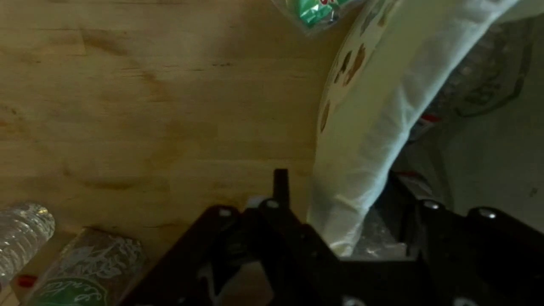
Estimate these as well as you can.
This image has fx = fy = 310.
Weighing the spot at pixel 157,223 against the spot at pixel 254,125 for camera distance, the nearer is the spot at pixel 254,125.
From the lens, the spot at pixel 466,31 is about 4.0 in away.
From the viewpoint of this photo, the spot at pixel 125,205 is 15.4 in away.
In this image, the depth of the spot at pixel 312,31 is roughly 11.6 in.
In this image, the depth of the spot at pixel 152,218 is roughly 15.8 in.
From where the picture was taken, the spot at pixel 134,20 is about 11.5 in away.
The vector from the spot at pixel 125,205 to the spot at pixel 312,31 has a length of 11.9 in.
